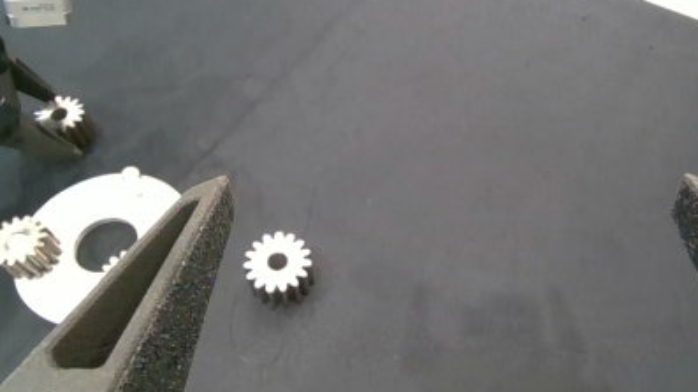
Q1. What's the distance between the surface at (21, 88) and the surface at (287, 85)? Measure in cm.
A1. ~22.9 cm.

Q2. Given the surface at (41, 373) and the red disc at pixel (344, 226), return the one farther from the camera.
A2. Not visible.

